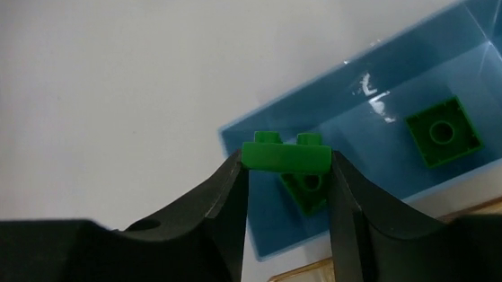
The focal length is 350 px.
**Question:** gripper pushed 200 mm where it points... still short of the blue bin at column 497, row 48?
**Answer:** no

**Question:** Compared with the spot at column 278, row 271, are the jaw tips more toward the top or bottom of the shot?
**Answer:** top

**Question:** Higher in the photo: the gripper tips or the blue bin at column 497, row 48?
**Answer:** the blue bin at column 497, row 48

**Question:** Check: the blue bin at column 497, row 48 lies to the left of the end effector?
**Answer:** no

